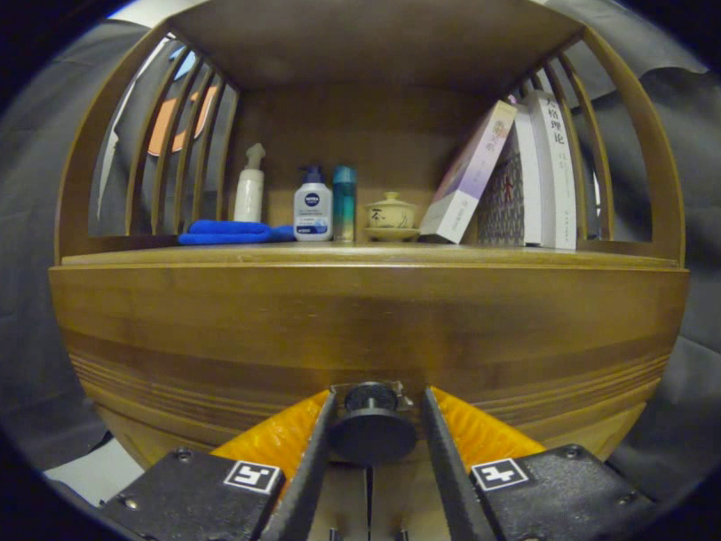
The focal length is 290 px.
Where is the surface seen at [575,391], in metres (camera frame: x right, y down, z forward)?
(0.141, 0.091, 0.131)

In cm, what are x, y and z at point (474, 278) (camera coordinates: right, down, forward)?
(5.2, 0.4, 12.3)

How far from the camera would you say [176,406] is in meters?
0.133

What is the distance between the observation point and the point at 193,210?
0.366 metres

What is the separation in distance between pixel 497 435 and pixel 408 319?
0.071 m

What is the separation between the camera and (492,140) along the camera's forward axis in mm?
287

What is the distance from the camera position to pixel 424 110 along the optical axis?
17.66 inches

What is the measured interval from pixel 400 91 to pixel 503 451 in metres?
0.600

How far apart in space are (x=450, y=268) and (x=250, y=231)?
0.916 feet

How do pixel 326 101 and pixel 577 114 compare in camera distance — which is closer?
pixel 577 114

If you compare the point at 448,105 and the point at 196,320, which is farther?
the point at 448,105

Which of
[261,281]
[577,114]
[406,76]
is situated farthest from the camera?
[406,76]

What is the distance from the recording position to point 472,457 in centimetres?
6.8

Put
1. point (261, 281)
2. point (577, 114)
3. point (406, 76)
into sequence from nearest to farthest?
point (261, 281)
point (577, 114)
point (406, 76)

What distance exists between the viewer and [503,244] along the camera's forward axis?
0.372m

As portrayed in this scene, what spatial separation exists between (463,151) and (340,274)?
36.8 centimetres

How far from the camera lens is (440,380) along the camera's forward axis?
13.0 centimetres

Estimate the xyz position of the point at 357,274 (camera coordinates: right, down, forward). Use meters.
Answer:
(-0.001, 0.002, 0.123)

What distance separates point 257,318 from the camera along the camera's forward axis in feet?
0.412

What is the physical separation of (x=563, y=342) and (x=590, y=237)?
23.1 centimetres

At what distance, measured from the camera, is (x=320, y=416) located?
10.5cm

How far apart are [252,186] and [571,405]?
50.4 cm
